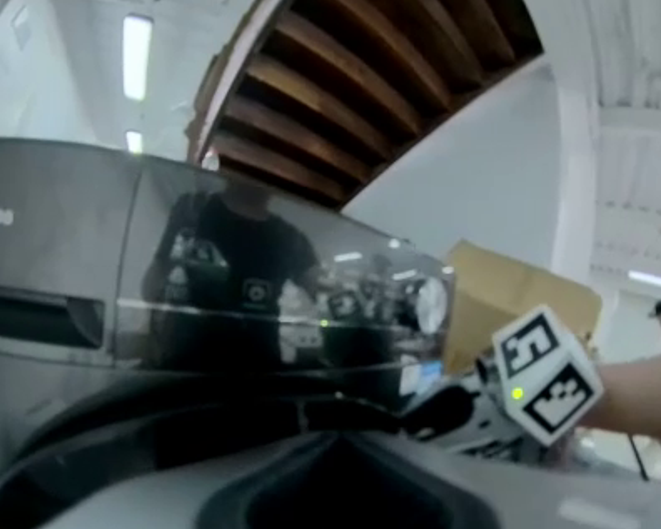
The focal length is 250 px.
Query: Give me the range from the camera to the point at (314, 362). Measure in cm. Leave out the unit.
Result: 19.4
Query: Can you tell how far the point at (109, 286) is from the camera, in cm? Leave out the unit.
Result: 11.9
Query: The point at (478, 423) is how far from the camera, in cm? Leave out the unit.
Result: 17.3
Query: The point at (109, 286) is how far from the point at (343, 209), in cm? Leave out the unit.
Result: 227.6
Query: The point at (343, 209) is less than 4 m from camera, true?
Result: Yes
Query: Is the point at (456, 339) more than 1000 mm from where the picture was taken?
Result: No
